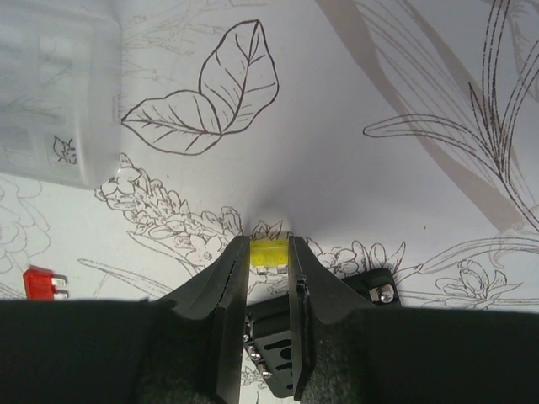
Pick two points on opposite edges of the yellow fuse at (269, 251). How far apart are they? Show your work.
Physical span ~ 1.2 cm
Opposite edges: (269, 240), (269, 266)
Apparent span = 266 - 240 = 26 px
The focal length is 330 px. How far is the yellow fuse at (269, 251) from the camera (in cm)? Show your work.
Depth = focal length * physical span / apparent span = 330 * 1.2 / 26 = 15.2 cm
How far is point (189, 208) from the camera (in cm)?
14.8
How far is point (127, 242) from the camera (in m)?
0.16
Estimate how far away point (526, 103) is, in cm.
12.4
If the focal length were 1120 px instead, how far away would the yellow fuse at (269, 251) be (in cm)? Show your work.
Depth = focal length * physical span / apparent span = 1120 * 1.2 / 26 = 51.7 cm
